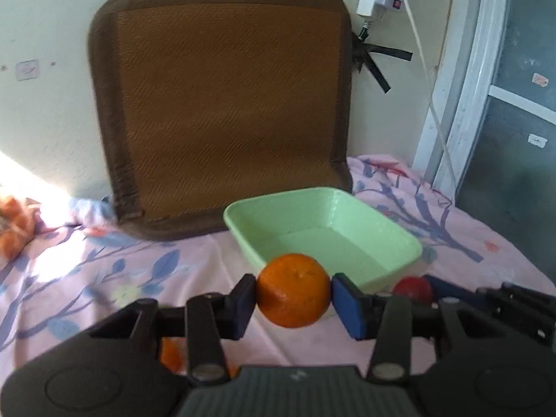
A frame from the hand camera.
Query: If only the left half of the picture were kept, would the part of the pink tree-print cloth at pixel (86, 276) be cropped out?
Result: no
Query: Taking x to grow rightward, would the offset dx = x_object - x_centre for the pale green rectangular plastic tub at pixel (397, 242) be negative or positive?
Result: positive
